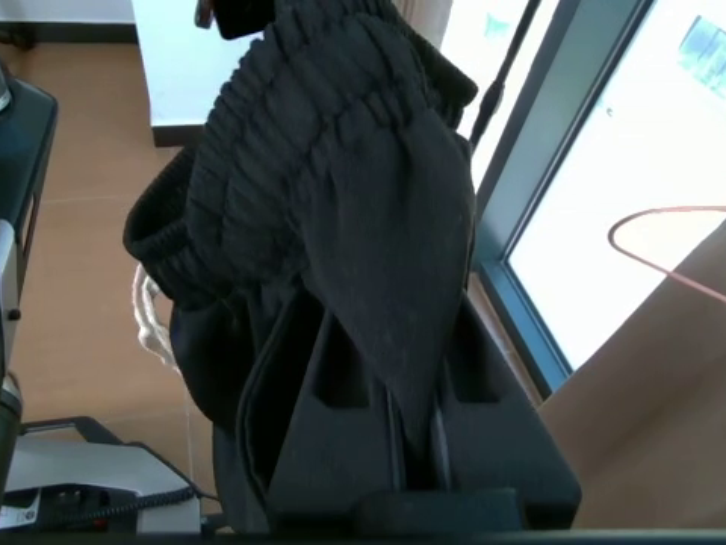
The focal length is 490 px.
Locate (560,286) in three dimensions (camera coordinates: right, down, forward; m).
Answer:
(0.585, 0.042, 1.460)

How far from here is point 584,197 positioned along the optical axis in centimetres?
130.0

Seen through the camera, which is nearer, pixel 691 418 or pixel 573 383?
pixel 691 418

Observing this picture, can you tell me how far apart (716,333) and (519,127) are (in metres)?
0.680

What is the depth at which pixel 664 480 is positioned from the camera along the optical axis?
2.803 ft

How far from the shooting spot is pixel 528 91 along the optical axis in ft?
3.873

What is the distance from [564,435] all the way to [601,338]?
35.7 centimetres

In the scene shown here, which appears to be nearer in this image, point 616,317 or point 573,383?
point 573,383

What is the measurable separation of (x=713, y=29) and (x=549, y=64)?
306 mm

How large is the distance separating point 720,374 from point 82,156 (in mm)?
1899

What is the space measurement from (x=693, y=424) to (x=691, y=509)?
21.5 cm

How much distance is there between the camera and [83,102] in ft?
6.240

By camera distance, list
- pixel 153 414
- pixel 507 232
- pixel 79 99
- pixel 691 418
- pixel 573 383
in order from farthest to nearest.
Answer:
pixel 79 99, pixel 507 232, pixel 153 414, pixel 573 383, pixel 691 418

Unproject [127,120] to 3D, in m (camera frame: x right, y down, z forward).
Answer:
(-0.911, -0.589, 1.871)

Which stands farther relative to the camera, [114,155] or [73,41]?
[73,41]

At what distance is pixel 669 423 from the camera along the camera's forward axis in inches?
32.76

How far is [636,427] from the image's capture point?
3.107 feet

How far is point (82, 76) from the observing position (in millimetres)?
2011

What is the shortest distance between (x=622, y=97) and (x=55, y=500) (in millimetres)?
1420

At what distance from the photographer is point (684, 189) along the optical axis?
3.295 ft

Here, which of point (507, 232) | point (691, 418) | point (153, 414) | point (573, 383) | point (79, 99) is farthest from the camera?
point (79, 99)

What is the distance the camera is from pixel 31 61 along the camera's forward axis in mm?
2024

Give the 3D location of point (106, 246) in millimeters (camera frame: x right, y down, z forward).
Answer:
(-781, -81, 1472)
